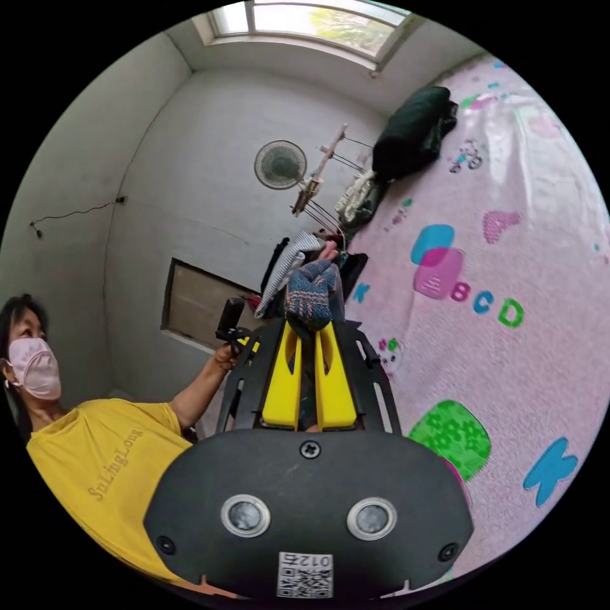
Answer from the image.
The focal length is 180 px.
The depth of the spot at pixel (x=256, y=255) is 59.1 in.
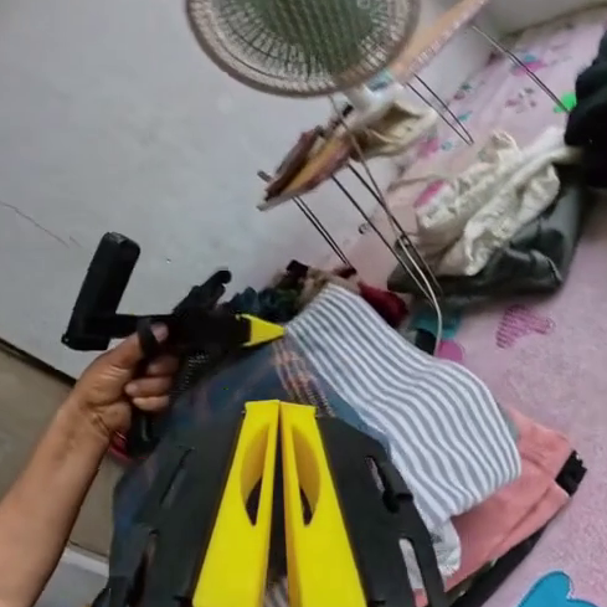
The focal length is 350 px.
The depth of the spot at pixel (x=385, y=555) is 2.3 in.
